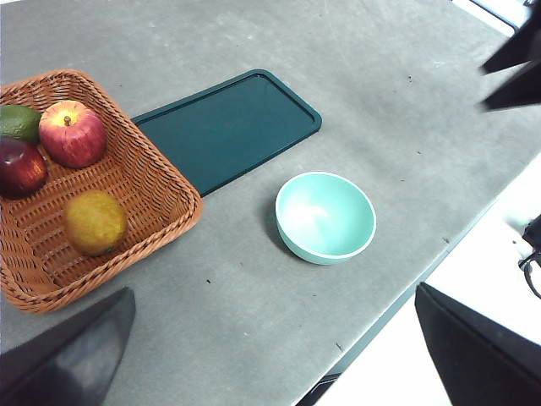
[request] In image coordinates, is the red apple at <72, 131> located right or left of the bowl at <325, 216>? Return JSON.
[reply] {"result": "left"}
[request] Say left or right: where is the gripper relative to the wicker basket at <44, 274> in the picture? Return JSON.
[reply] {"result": "right"}
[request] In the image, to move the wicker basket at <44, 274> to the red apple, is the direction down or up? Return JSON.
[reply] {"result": "up"}
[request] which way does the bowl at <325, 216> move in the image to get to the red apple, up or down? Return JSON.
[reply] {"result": "up"}
